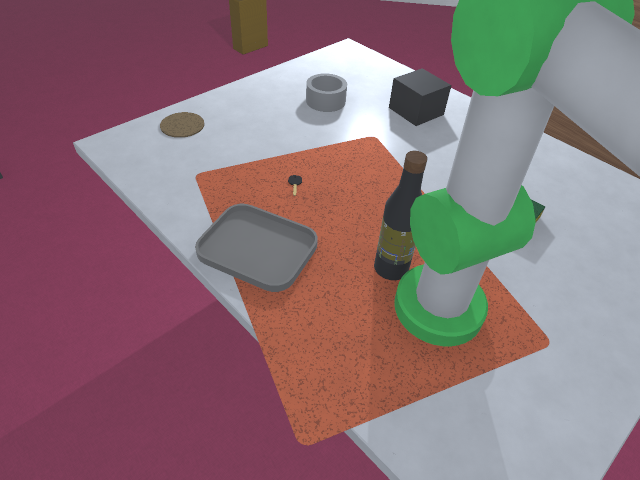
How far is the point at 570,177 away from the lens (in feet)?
3.369

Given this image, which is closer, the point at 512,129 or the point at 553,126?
the point at 512,129

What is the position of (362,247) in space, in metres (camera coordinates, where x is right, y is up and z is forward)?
(0.075, -0.013, 0.859)

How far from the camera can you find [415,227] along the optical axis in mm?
651

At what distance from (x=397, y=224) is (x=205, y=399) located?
36.76 inches

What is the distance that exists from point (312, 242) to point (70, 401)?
969mm

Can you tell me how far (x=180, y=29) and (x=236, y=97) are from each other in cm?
223.6

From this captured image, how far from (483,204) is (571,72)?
0.190 m

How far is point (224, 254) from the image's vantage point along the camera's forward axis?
0.829m

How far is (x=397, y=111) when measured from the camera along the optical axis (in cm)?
116.8

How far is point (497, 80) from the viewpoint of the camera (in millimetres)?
442

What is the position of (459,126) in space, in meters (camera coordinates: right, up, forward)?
(0.330, 0.269, 1.145)

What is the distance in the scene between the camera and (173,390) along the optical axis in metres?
1.401

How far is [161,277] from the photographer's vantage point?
1.686 m

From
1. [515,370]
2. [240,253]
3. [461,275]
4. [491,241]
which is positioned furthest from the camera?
[240,253]

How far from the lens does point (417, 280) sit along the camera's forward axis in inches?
30.17

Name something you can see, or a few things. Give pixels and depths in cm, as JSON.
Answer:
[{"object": "box", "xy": [419, 96], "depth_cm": 108.8}, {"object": "coaster", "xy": [182, 124], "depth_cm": 109.5}]

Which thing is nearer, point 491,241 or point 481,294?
point 491,241
